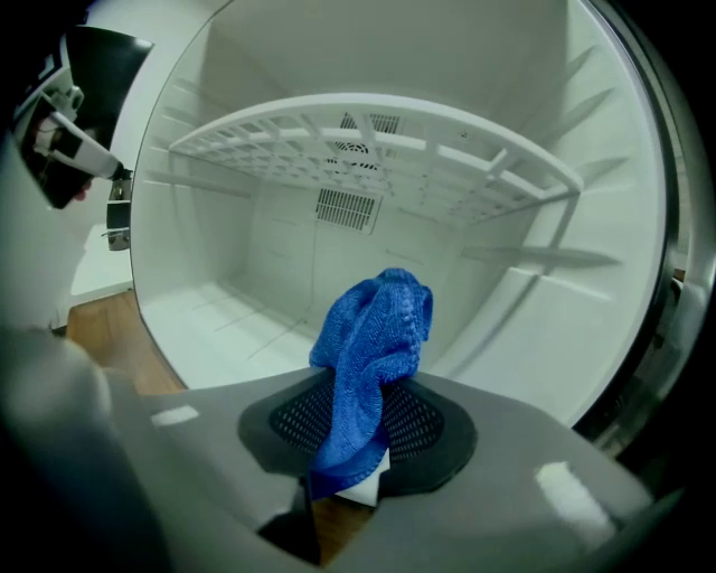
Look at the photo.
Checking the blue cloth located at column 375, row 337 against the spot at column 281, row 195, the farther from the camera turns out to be the spot at column 281, row 195.
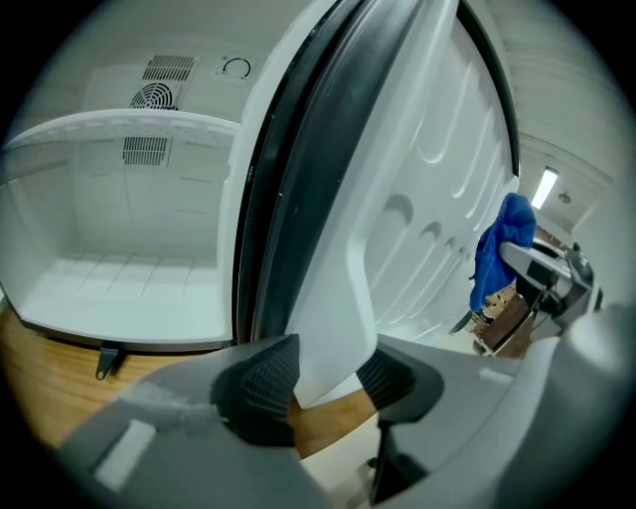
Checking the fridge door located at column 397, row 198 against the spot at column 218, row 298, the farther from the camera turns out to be the spot at column 218, row 298.
